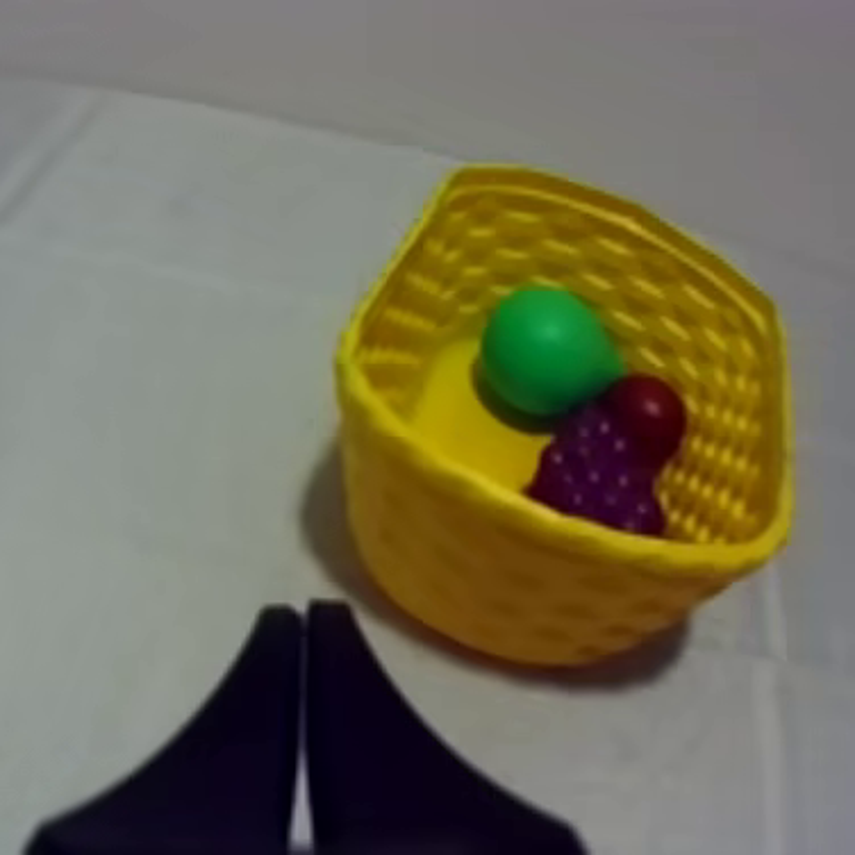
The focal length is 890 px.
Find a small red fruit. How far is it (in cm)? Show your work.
Location: (649, 414)
Endpoints: (623, 379), (679, 448)
Apparent size = sqrt((679 - 623)^2 + (448 - 379)^2) = 89 px
True size ≈ 4.3 cm
Depth = focal length * true size / apparent size = 890 * 4.3 / 89 = 43.0 cm
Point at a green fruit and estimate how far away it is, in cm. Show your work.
Location: (544, 349)
Endpoints: (482, 382), (600, 318)
Apparent size = sqrt((600 - 482)^2 + (382 - 318)^2) = 134 px
True size ≈ 6.7 cm
Depth = focal length * true size / apparent size = 890 * 6.7 / 134 = 44.5 cm
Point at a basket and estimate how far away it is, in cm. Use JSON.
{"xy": [505, 558], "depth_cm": 28.9}
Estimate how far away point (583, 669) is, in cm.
35.4
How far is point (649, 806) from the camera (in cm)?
31.5
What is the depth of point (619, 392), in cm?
41.2
